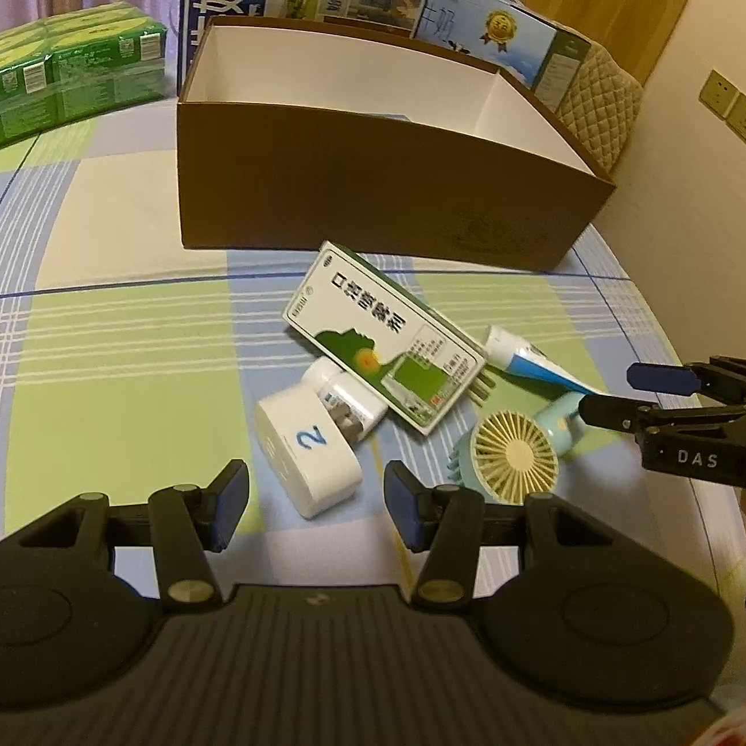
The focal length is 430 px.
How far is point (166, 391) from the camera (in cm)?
24.2
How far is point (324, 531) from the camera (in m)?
0.214
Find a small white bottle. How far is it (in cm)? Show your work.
Position in the image: (335, 387)
Endpoints: (312, 363), (374, 425)
Apparent size = √((374 - 312)² + (425 - 363)²) = 88 px
Actual size ≈ 4.8 cm
Depth = focal length · actual size / apparent size = 430 · 4.8 / 88 = 23.5 cm
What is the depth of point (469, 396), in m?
0.278
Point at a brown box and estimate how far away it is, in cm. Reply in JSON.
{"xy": [300, 148], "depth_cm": 23.8}
